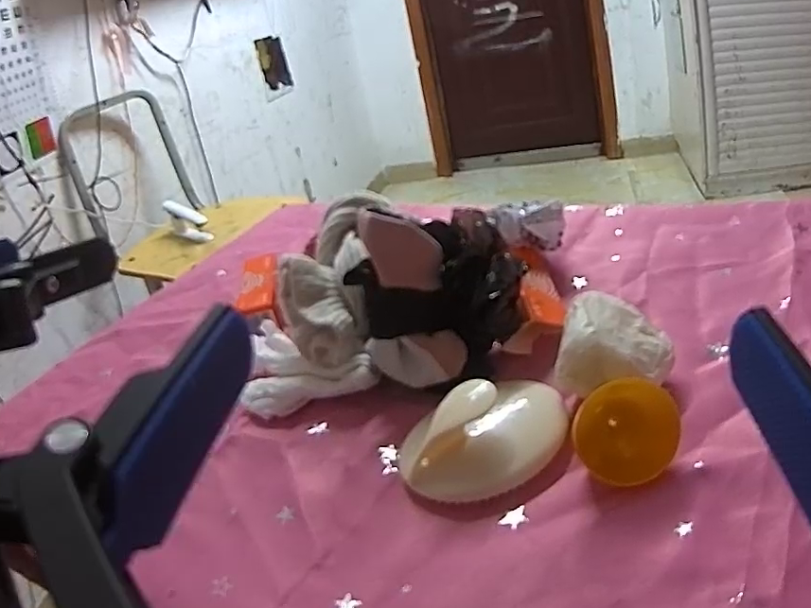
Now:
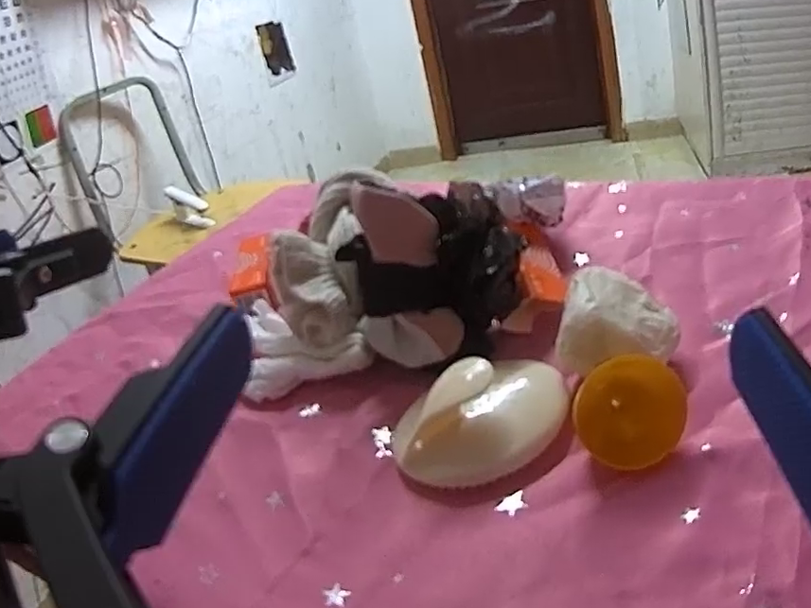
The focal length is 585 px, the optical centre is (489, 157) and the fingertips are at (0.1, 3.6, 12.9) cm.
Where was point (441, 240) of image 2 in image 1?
[445, 266]
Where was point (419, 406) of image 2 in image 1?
[425, 425]
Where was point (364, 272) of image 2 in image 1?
[371, 296]
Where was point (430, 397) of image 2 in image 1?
[435, 417]
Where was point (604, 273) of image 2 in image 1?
[602, 298]
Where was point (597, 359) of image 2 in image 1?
[595, 382]
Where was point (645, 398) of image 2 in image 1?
[640, 419]
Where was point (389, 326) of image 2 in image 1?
[394, 348]
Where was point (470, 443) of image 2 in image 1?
[474, 461]
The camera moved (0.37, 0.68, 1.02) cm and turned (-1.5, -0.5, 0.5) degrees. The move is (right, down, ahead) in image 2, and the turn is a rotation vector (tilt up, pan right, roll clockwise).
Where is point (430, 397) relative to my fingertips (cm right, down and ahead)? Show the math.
Same point in image 1: (435, 417)
Lens distortion: large, but it has little effect on this depth
Corrected for the turn = (435, 417) rotated by (1.5, 0.5, -0.5) degrees = (443, 399)
Disparity in x = 443 - 430 = 13 px
Pixels from centre = 443 - 489 = -46 px
Depth = (focal length * move right - pixels from centre * move ahead) / disparity = (585 * 0.37 - (-46) * 1.02) / 13 = (216.45 - (-46.92)) / 13 = 263.37 / 13 = 20.3 cm
Right of the camera ~ -2.2 cm
Down from the camera ~ 8.9 cm
Offset = (right, down, depth) - fingertips = (-2.2, 8.9, 20.3) - (0.1, 3.6, 12.9) = (-2.3, 5.3, 7.4) cm
If I closed now, would that point be between the fingertips? no
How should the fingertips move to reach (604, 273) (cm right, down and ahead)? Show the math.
Same point in image 1: (602, 298)
Lens distortion: small
Corrected for the turn = (602, 298) rotated by (1.5, 0.5, -0.5) degrees = (608, 281)
Disparity in y = 281 - 273 = 8 px, too small to triangulate
Depth ~ 25.3 cm
Right of the camera ~ 5.1 cm
Down from the camera ~ 5.2 cm
Offset = (right, down, depth) - fingertips = (5.1, 5.2, 25.3) - (0.1, 3.6, 12.9) = (5.0, 1.6, 12.4) cm
If I closed now, would that point be between the fingertips? no
